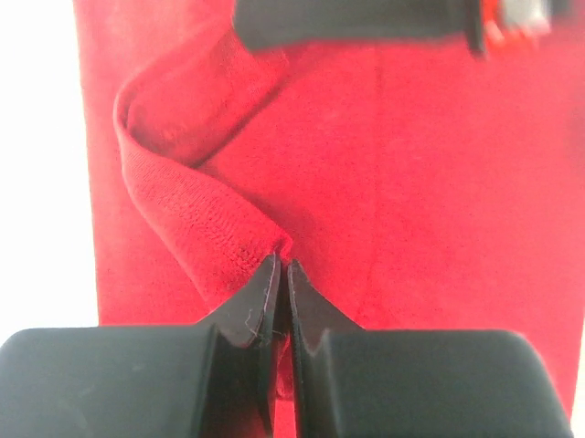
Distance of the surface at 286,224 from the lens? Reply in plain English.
That's 17.3 centimeters.

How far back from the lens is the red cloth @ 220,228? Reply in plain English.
Estimated at 15.7 centimeters.

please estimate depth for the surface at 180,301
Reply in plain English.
Depth: 18.3 centimeters.

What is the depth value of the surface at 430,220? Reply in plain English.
I'd say 17.0 centimeters.

